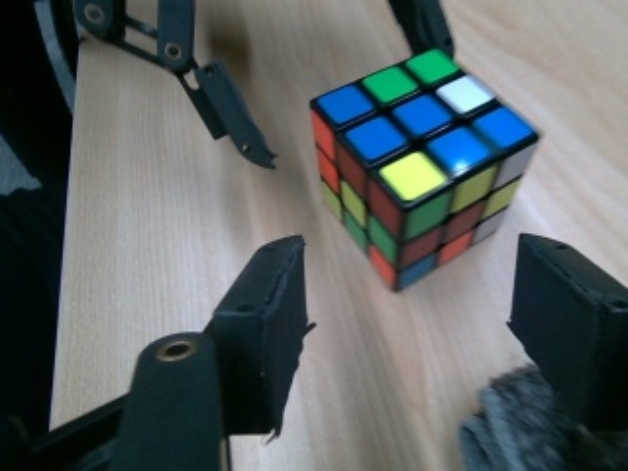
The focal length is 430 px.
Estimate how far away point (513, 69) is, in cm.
24.0
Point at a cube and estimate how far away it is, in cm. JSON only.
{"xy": [424, 146], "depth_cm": 13.4}
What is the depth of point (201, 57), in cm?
24.4
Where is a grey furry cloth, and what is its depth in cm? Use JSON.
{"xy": [521, 436], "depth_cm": 12.0}
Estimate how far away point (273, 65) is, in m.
0.240
